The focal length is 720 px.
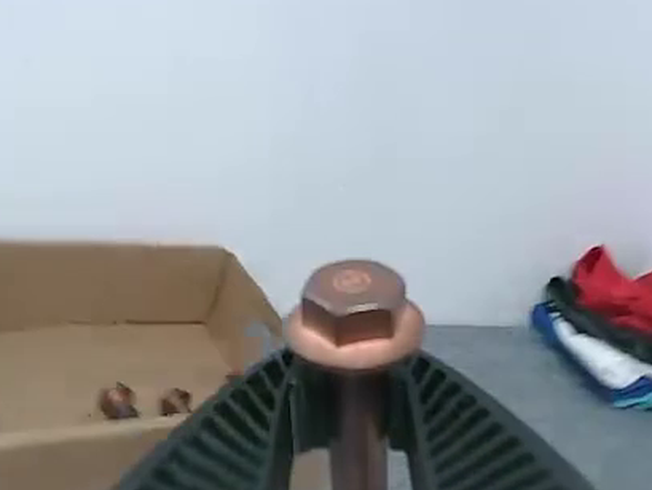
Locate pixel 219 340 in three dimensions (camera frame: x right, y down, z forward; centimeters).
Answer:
(-8.1, 7.3, 56.4)

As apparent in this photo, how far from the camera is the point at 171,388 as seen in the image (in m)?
0.476

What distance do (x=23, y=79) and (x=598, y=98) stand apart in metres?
0.499

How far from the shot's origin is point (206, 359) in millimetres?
537

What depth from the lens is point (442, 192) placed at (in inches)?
25.67

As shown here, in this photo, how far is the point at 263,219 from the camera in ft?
1.939

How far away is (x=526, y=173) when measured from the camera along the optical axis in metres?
0.684

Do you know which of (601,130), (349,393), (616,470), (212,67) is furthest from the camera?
(601,130)

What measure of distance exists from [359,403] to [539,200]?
0.632m

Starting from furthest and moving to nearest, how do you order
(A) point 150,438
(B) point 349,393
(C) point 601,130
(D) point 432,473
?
1. (C) point 601,130
2. (A) point 150,438
3. (B) point 349,393
4. (D) point 432,473

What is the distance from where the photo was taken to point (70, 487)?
14.34 inches

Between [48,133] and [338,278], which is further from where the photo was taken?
[48,133]

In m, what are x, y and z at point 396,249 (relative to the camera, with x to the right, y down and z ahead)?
(0.065, 0.004, 0.661)

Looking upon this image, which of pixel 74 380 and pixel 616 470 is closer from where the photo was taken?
pixel 74 380

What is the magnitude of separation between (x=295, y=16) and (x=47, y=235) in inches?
9.21

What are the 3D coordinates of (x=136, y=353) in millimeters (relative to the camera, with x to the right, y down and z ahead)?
(-132, 76, 521)

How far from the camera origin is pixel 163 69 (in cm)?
50.6

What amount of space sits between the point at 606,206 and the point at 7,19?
1.917 ft

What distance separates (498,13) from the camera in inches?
23.26

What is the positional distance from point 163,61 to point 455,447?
454 mm

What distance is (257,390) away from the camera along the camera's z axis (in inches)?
4.40

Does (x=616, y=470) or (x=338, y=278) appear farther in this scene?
(x=616, y=470)

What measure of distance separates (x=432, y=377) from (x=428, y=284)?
594 millimetres
